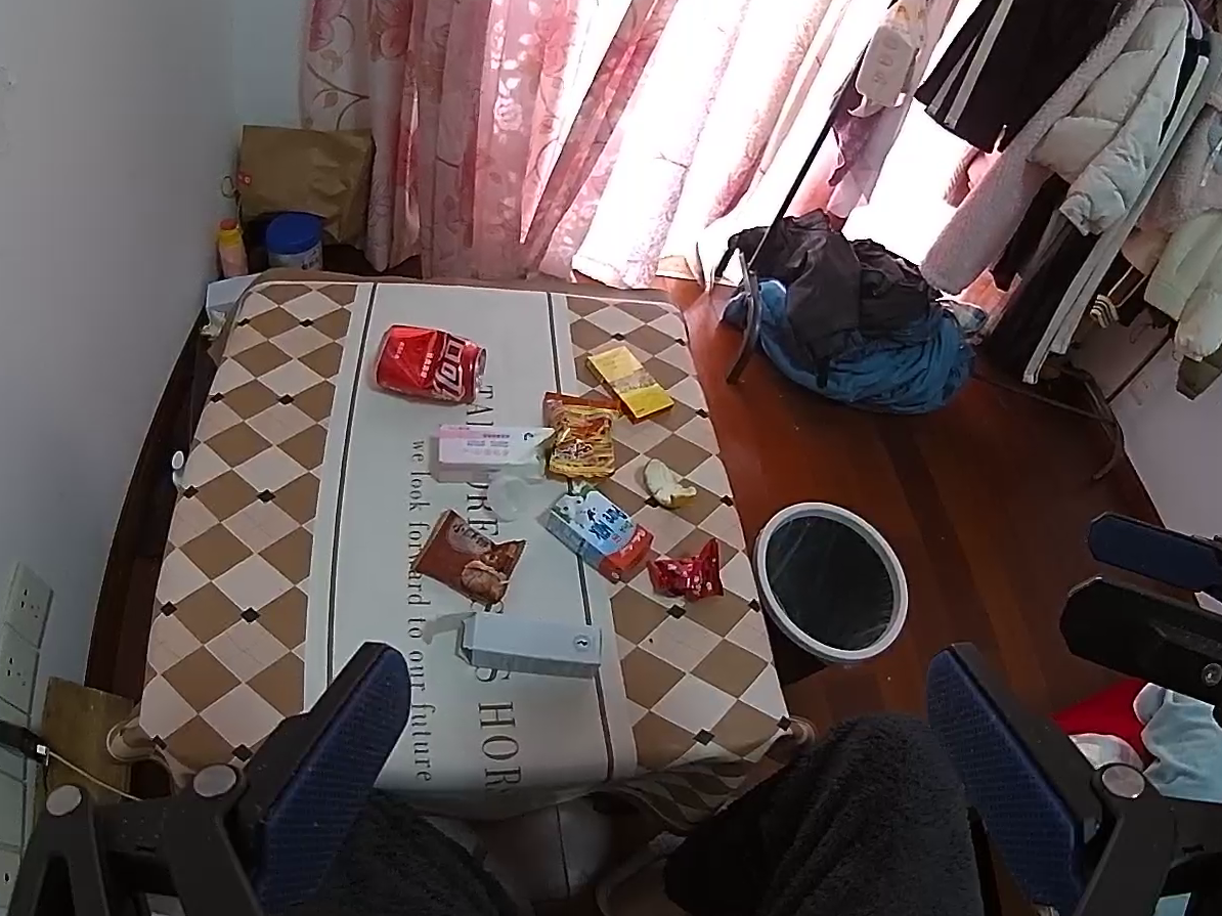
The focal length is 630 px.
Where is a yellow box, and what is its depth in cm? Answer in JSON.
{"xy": [630, 380], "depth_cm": 71.6}
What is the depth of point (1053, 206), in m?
1.36
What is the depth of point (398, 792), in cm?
41.4
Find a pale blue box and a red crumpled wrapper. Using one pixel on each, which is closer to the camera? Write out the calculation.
Pale blue box: pixel (533, 648), depth ≈ 48.0 cm
Red crumpled wrapper: pixel (689, 574), depth ≈ 57.1 cm
Comparison: 48.0 < 57.1
Answer: pale blue box
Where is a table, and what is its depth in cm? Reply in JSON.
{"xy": [252, 426], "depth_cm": 54.1}
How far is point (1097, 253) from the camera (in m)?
1.12
